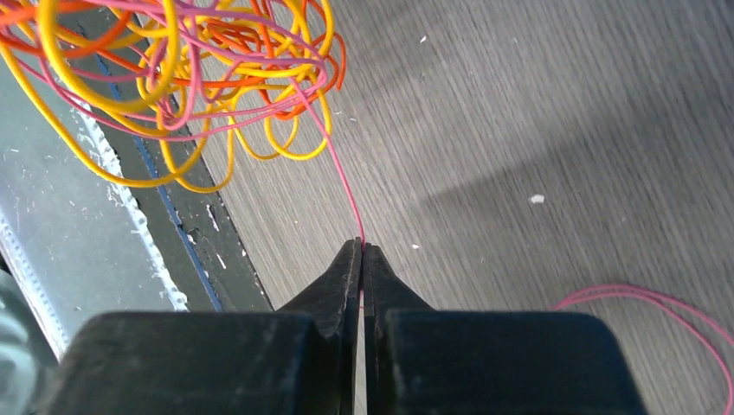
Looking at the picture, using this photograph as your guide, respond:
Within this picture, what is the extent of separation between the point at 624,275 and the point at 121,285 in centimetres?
43.1

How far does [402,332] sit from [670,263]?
0.479 ft

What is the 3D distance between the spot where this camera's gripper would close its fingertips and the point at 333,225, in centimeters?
6.5

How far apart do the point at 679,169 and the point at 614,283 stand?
48 mm

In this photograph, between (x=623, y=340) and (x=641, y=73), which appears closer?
(x=641, y=73)

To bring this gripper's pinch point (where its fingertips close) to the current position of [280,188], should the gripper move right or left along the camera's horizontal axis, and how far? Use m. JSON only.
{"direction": "left", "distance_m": 0.051}

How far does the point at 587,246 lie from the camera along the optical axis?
0.146 metres

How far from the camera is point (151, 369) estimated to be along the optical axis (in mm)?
31

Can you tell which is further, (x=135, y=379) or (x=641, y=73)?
(x=641, y=73)

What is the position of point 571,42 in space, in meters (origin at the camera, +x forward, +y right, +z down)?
(0.130, 0.071, -0.058)

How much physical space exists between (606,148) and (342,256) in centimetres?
10.2

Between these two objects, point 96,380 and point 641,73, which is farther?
point 641,73

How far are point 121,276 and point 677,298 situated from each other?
437 millimetres

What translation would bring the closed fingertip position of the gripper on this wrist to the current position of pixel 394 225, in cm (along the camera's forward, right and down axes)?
(4.1, 1.6, -0.8)

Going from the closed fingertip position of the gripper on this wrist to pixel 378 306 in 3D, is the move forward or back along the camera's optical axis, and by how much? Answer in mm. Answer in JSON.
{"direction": "back", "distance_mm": 66}

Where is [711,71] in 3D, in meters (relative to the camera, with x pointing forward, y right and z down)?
(0.114, 0.105, -0.042)

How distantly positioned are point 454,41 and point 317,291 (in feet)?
0.376

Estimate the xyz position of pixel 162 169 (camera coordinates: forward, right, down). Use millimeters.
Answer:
(288, -160, -30)

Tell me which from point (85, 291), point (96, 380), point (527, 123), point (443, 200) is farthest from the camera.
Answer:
point (85, 291)

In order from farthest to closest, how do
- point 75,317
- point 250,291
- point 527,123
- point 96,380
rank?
point 75,317, point 250,291, point 527,123, point 96,380

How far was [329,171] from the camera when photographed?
202 millimetres

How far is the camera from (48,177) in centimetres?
40.0

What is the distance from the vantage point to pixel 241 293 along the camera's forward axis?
0.278m

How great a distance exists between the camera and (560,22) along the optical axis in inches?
5.11

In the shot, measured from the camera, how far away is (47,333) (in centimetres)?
57.9

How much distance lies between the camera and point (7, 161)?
0.447 m

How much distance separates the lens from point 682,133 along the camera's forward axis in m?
0.122
